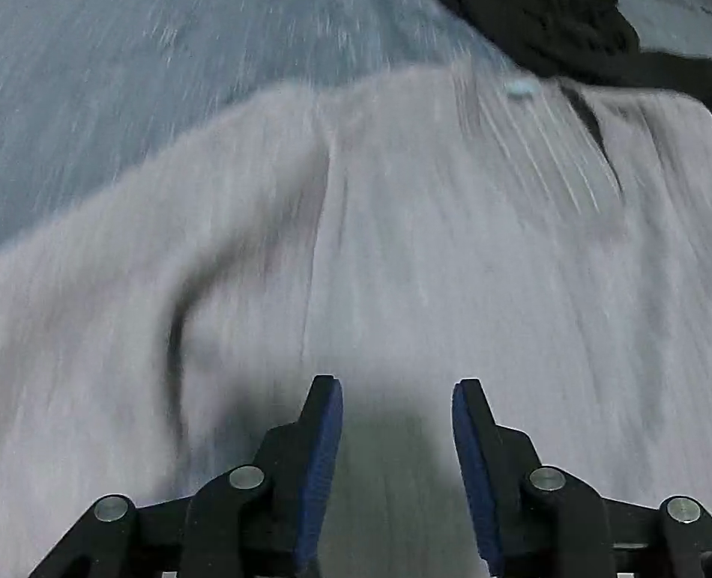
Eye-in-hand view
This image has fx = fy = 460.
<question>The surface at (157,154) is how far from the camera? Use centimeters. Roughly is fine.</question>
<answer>22</answer>
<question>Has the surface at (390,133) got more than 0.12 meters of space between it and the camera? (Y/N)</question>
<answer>Y</answer>
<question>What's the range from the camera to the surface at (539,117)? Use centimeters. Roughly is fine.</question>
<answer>32</answer>
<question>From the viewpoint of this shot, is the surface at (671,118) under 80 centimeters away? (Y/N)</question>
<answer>Y</answer>
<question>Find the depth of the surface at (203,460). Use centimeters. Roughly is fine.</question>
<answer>18</answer>
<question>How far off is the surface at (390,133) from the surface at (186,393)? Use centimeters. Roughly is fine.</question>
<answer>19</answer>
